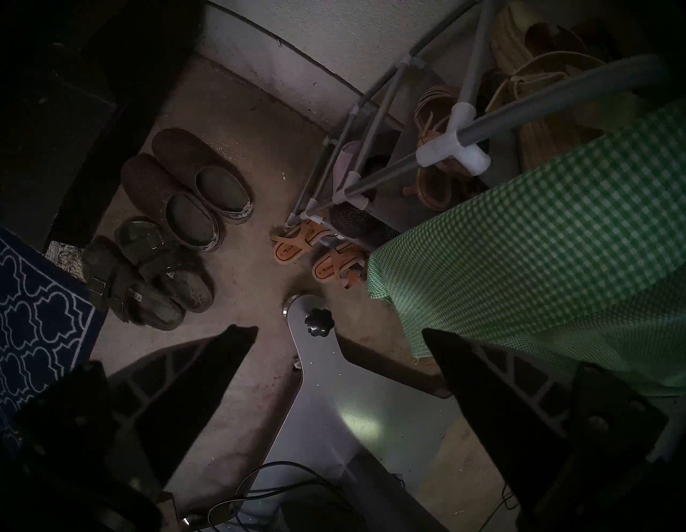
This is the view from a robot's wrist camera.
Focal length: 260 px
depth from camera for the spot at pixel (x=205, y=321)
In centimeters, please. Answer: 58.0 centimeters
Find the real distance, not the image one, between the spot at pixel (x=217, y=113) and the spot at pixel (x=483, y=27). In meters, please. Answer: 0.606 meters
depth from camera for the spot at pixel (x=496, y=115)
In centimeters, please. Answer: 12.9 centimeters
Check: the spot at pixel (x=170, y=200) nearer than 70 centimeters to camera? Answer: Yes
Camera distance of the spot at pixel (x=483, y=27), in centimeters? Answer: 17.6 centimeters
